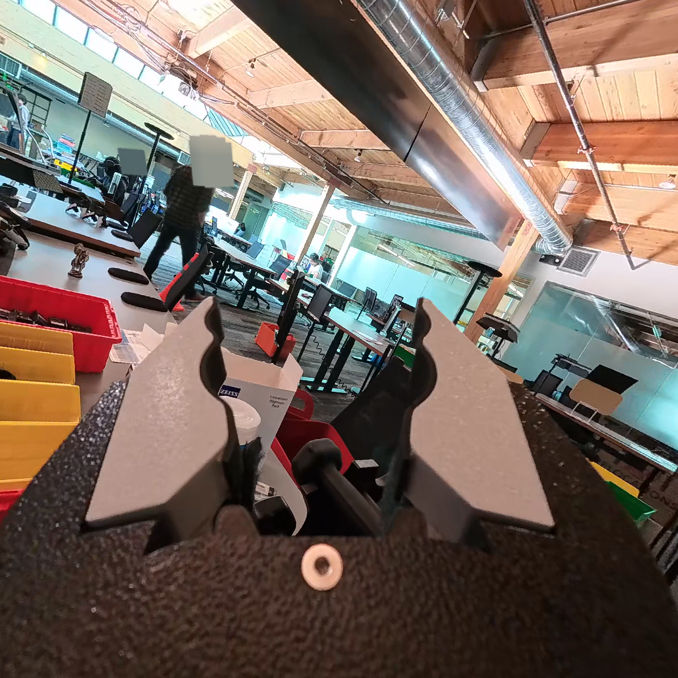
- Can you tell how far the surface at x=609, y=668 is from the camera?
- 4.6 centimetres.
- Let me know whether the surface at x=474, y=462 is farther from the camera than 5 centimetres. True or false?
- True.
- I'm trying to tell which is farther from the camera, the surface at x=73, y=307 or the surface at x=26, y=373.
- The surface at x=73, y=307.
